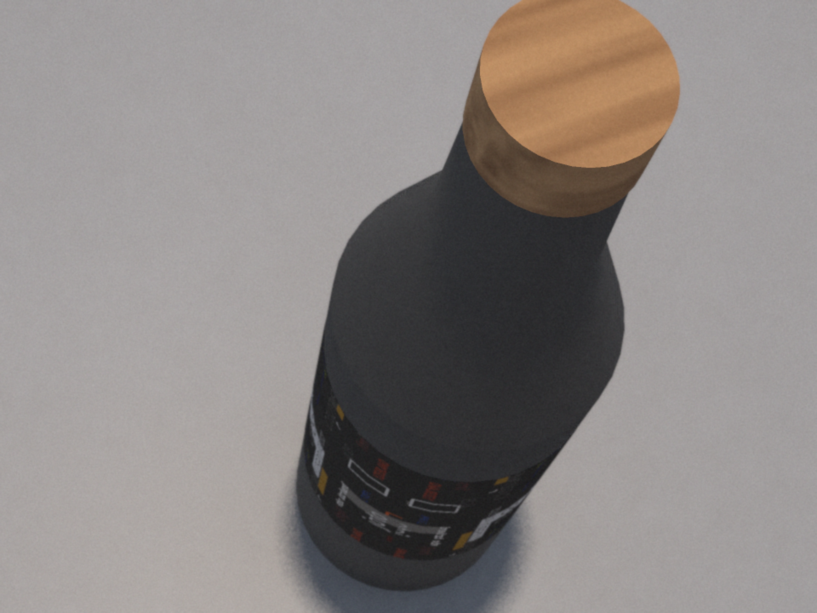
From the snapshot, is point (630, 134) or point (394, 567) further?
point (394, 567)

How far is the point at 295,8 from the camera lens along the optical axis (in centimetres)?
49.6

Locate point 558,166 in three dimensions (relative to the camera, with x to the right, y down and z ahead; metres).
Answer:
(0.022, -0.020, 0.224)

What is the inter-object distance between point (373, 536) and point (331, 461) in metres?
0.032

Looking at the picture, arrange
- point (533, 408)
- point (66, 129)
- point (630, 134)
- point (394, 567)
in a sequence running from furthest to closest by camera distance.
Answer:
point (66, 129), point (394, 567), point (533, 408), point (630, 134)

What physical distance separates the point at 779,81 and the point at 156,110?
201 millimetres

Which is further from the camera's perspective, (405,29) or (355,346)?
(405,29)

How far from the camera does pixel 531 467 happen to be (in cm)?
32.9

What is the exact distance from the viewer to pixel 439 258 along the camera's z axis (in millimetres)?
272

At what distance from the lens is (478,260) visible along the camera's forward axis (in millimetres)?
261

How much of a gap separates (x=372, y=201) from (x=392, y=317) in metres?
0.188

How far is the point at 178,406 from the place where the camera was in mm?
443

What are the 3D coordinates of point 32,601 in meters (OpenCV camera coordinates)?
(-0.101, 0.079, 0.418)

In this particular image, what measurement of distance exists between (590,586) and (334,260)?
12.1 centimetres

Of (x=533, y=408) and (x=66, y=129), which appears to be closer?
(x=533, y=408)

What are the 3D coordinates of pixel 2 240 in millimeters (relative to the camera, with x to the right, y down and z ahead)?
(-118, -19, 455)

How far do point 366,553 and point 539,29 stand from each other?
0.202 metres

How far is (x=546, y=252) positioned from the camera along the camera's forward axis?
252 millimetres

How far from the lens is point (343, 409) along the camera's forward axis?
0.326 m

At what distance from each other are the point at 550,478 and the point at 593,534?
0.020m

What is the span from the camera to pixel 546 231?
0.245 metres

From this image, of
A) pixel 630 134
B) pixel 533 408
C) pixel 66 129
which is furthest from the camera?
pixel 66 129

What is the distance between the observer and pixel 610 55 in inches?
9.10
